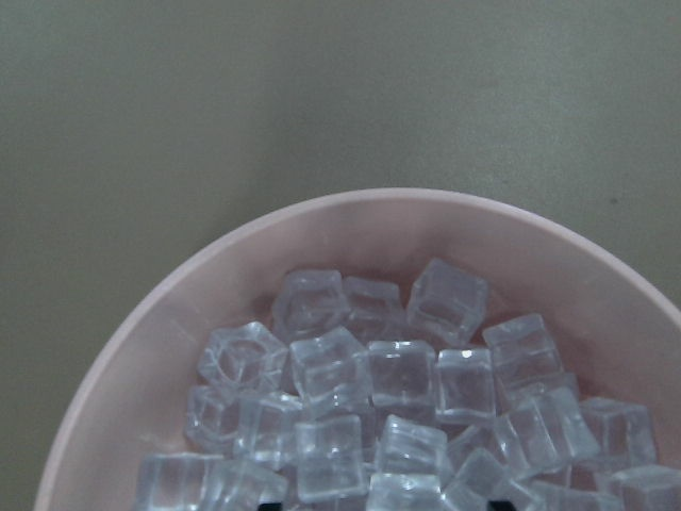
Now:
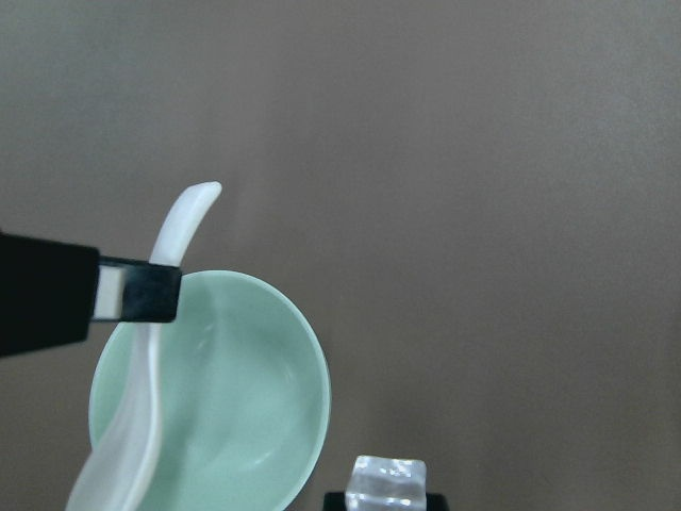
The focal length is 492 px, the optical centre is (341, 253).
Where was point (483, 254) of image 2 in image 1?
[45, 168]
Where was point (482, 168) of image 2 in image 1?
[77, 81]
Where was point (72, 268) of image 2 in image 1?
moved
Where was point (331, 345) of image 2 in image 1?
out of view
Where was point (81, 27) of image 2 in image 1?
out of view
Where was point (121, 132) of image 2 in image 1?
out of view
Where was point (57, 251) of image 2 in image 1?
moved
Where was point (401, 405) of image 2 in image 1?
out of view
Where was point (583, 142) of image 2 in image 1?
[179, 74]
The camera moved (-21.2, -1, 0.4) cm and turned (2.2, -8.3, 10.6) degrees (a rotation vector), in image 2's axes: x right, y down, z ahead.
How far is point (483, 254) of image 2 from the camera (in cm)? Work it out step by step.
Match in image 1: (45, 168)
Lens distortion: small
Without the rotation = (45, 168) rotated by (-2.2, 8.3, -10.6) degrees = (128, 238)
Disparity in x = 128 - 483 = -355 px
Pixels from centre = 128 - 341 = -213 px
Depth = (focal length · move right - pixels from centre · move ahead) / disparity = (492 · (-21.2) - (-213) · 0.4) / (-355) = (-10430.4 - (-85.2)) / (-355) = -10345.2 / (-355) = 29.1 cm
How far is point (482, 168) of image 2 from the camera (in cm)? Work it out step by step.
Match in image 1: (77, 81)
Lens distortion: small
Without the rotation = (77, 81) rotated by (-2.2, 8.3, -10.6) degrees = (142, 153)
Disparity in x = 142 - 482 = -340 px
Pixels from centre = 142 - 341 = -199 px
Depth = (focal length · move right - pixels from centre · move ahead) / disparity = (492 · (-21.2) - (-199) · 0.4) / (-340) = (-10430.4 - (-79.6)) / (-340) = -10350.8 / (-340) = 30.4 cm
